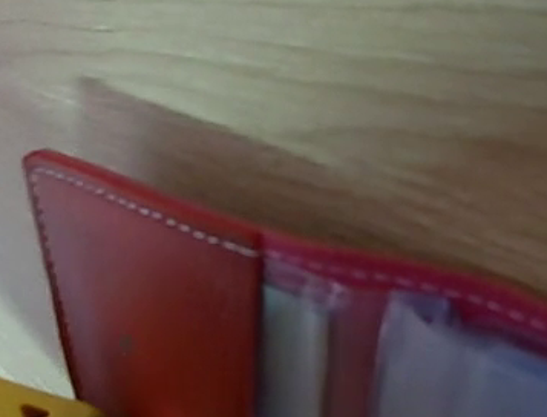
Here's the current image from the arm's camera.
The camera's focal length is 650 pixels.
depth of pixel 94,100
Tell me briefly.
That's 12.5 centimetres.

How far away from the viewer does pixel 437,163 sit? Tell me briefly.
Roughly 7.3 centimetres from the viewpoint.

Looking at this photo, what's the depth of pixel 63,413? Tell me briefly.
Roughly 12.0 centimetres from the viewpoint.

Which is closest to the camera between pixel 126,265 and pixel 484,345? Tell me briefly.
Pixel 484,345.

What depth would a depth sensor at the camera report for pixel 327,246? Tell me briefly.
About 8.5 centimetres.

